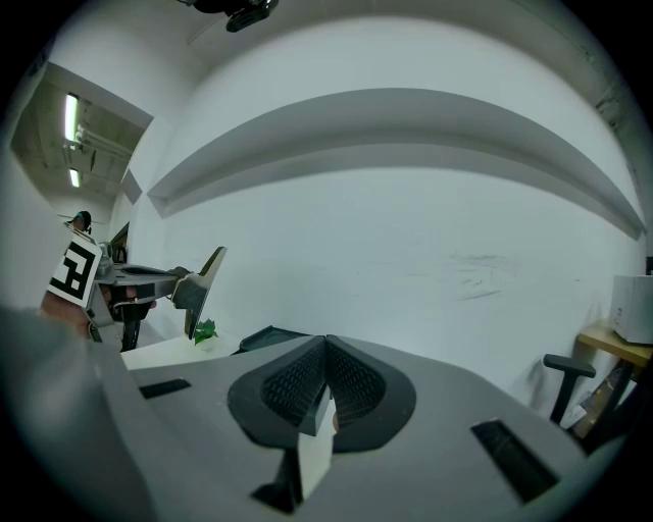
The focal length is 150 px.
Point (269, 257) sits 18.9 inches from the camera.
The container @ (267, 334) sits 16.1 inches from the camera.
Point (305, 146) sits 18.5 inches from the camera.
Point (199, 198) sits 24.7 inches from the camera.
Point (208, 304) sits 22.1 inches from the camera.
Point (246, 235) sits 20.2 inches from the camera.
